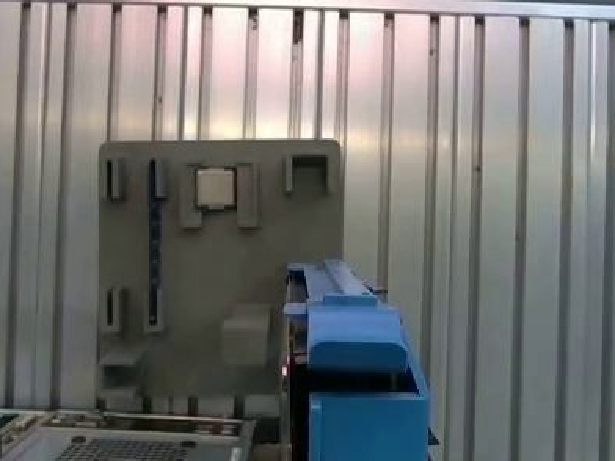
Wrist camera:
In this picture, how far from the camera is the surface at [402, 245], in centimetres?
54.4 centimetres
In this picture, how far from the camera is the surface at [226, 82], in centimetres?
53.9 centimetres
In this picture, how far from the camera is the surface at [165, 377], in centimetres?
53.2 centimetres
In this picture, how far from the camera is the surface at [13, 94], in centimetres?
53.4 centimetres
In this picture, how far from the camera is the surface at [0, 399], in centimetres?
53.5 centimetres
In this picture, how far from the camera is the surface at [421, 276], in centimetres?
54.5 centimetres
